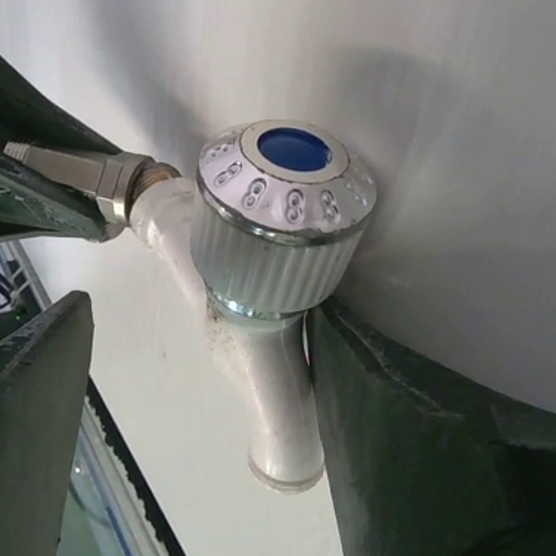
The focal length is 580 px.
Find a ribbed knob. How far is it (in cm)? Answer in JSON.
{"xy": [283, 207], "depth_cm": 11.1}
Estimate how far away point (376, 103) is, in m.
0.125
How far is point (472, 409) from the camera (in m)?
0.077
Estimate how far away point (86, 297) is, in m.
0.141
